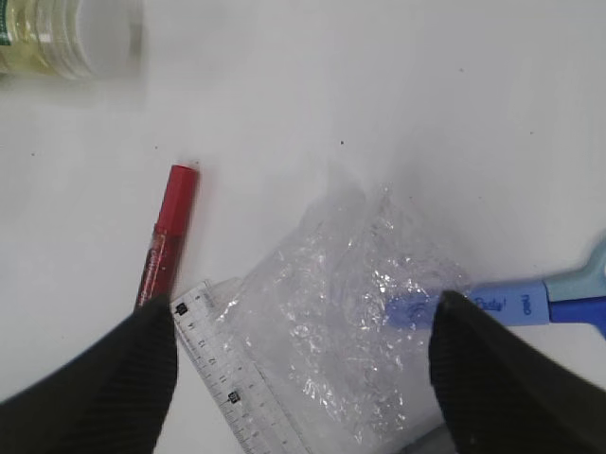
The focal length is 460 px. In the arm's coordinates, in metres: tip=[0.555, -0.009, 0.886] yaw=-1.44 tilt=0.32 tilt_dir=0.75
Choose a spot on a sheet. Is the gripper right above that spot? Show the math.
Sheet: pixel (349, 311)
Where the gripper would land: (336, 229)
Error right in the image ≈ 0.007 m
Error up in the image ≈ -0.038 m
Image right, in the arm's axes = (cos(yaw), sin(yaw)) = (cos(-1.44), sin(-1.44)) = (0.130, -0.991)
Image up, in the arm's axes = (-sin(yaw), cos(yaw)) = (0.991, 0.130)
Move = error right × image right + error up × image up = 0.007 × (0.130, -0.991) + (-0.038) × (0.991, 0.130) = (-0.037, -0.012) m
Target = tip + move = (0.555, -0.009) + (-0.037, -0.012) = (0.518, -0.021) m
Distance to move = √((-0.037)² + (-0.012)²) = 0.039 m
Lined up (within 0.02 m)? 0.039 ≥ 0.02, so no
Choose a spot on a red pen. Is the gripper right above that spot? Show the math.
Red pen: pixel (166, 241)
Where the gripper would land: (336, 229)
Error right in the image ≈ -0.080 m
Error up in the image ≈ -0.007 m
Image right, in the arm's axes = (cos(yaw), sin(yaw)) = (cos(-1.44), sin(-1.44)) = (0.130, -0.991)
Image up, in the arm's axes = (-sin(yaw), cos(yaw)) = (0.991, 0.130)
Move = error right × image right + error up × image up = -0.080 × (0.130, -0.991) + (-0.007) × (0.991, 0.130) = (-0.017, 0.078) m
Target = tip + move = (0.555, -0.009) + (-0.017, 0.078) = (0.538, 0.069) m
Distance to move = √((-0.017)² + 0.078²) = 0.080 m
Lined up (within 0.02 m)? 0.080 ≥ 0.02, so no
